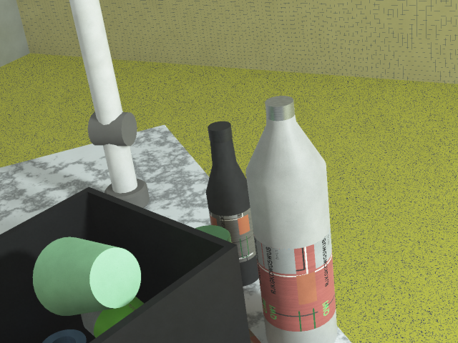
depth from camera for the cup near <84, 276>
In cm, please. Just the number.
71.0
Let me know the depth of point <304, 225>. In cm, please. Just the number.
76.7
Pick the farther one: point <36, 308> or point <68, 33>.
point <68, 33>
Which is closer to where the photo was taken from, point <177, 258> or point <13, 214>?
point <177, 258>
